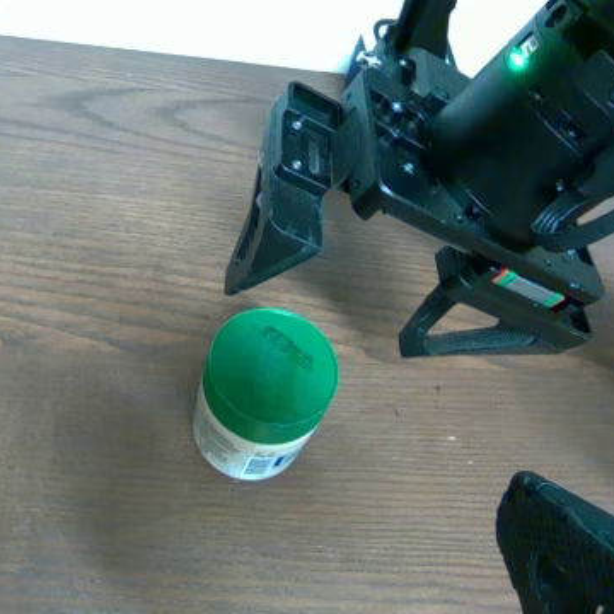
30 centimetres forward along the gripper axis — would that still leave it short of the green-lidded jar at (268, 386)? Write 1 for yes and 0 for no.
0
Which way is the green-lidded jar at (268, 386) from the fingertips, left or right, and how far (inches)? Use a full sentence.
The horizontal offset in the image from the tool tip to the green-lidded jar at (268, 386) is 0.7 inches to the right.
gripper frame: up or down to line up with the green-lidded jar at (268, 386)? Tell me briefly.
It's down.
